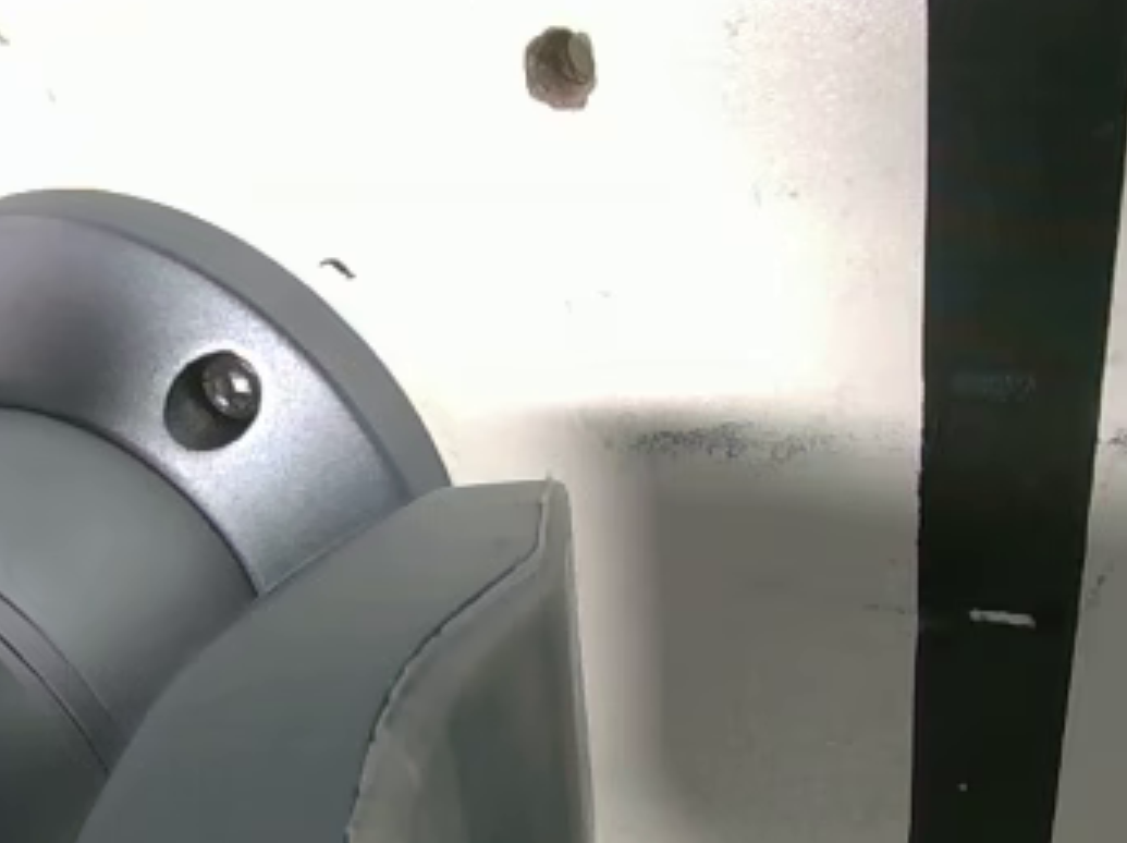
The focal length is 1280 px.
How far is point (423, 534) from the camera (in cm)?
11.1
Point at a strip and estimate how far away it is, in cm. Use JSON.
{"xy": [1024, 452], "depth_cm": 15.2}
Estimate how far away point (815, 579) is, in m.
0.172
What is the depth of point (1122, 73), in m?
0.127
